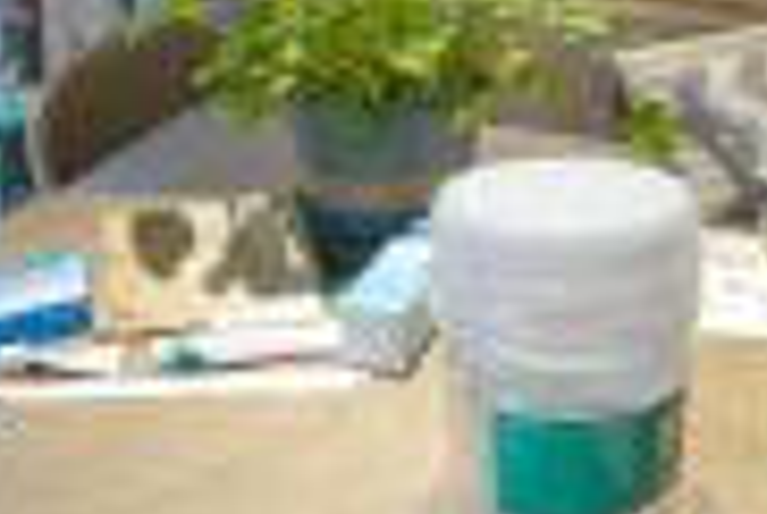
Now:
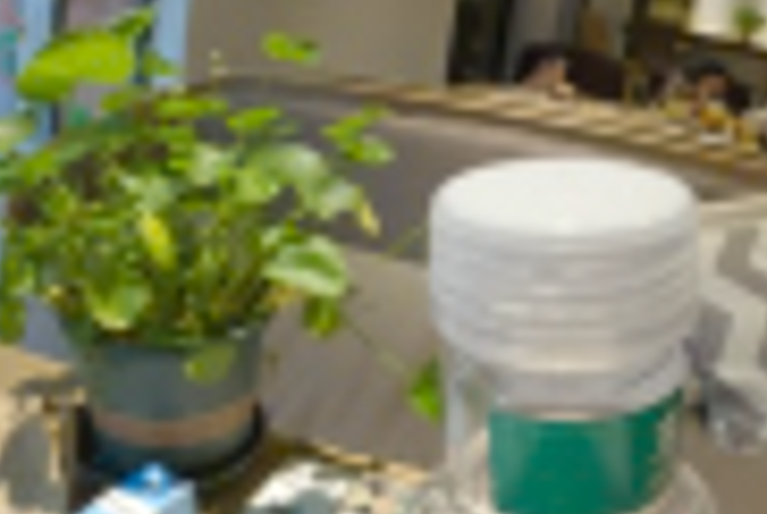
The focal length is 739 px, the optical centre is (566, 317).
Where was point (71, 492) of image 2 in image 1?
[320, 269]
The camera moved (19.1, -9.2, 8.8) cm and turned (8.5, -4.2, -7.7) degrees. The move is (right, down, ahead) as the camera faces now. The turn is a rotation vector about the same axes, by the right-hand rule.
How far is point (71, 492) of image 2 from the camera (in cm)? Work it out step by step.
In image 1: (320, 269)
Lens distortion: too large to triangulate
Depth ≈ 38.5 cm
